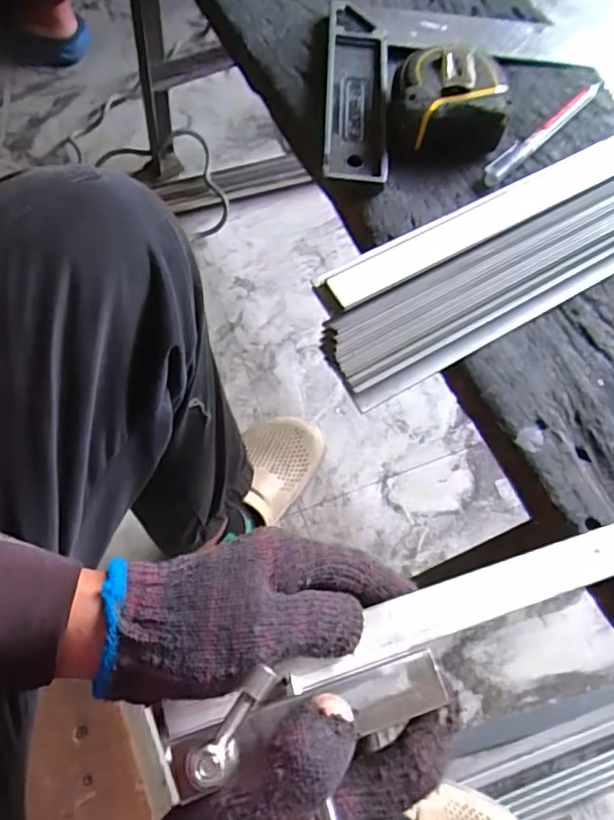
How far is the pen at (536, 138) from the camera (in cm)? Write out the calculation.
Opposite edges: (483, 183), (601, 82)
True span parallel to the image plane: about 11.7 cm
Apparent span = sqrt((601 - 483)^2 + (183 - 82)^2) = 155 px
Focal length: about 580 px
Distance = focal length * true span / apparent span = 580 * 11.7 / 155 = 43.8 cm
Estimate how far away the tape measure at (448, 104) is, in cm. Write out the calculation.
Opposite edges: (389, 104), (509, 104)
True span parallel to the image plane: about 8.6 cm
Apparent span = 509 - 389 = 120 px
Distance = focal length * true span / apparent span = 580 * 8.6 / 120 = 41.6 cm
